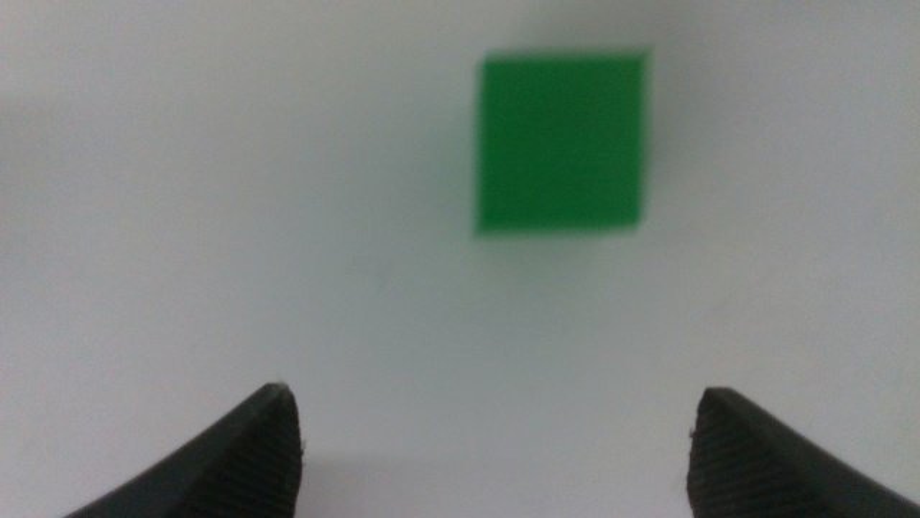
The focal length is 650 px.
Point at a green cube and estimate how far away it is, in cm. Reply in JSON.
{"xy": [561, 101], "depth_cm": 19.3}
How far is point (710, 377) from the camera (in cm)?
24.0
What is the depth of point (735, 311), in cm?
24.0
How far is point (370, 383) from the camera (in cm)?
24.0
